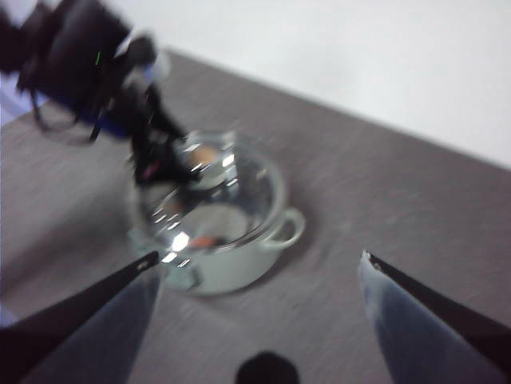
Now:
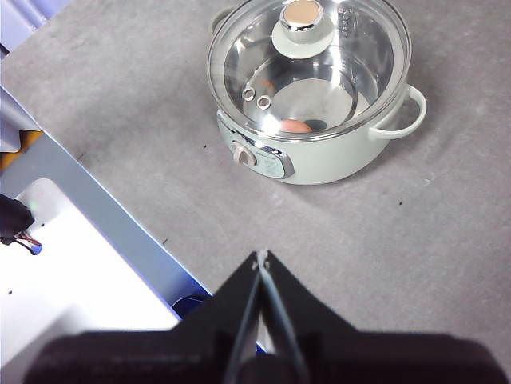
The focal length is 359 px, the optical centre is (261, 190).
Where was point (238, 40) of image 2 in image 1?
hidden
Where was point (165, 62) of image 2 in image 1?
[77, 190]
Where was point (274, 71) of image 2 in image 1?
[181, 199]
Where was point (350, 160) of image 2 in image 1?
[250, 268]
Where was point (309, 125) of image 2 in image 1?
[213, 241]
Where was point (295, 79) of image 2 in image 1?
[198, 205]
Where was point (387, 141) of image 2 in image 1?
[278, 252]
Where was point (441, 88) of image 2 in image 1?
[316, 211]
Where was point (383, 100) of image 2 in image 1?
[271, 217]
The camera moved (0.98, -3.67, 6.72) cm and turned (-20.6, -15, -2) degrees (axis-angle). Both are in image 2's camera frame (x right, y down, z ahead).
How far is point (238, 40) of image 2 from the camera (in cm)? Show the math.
Match in image 1: hidden, so can't triangulate
Depth by eye ≈ 48.0 cm
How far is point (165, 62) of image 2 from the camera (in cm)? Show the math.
Match in image 1: (77, 190)
Lens distortion: small
Corrected for the turn = (77, 190) rotated by (20.6, 15, 2) degrees = (179, 56)
Shift in x = 179 − 165 = 14 px
Pixels from centre = 179 − 261 = -82 px
Depth = (focal length × move right − pixels from centre × move ahead) ÷ shift = (359 × 0.98 − (-82) × 6.72) ÷ 14 = (351.82 − (-551.04)) ÷ 14 = 902.86 ÷ 14 = 64.5 cm
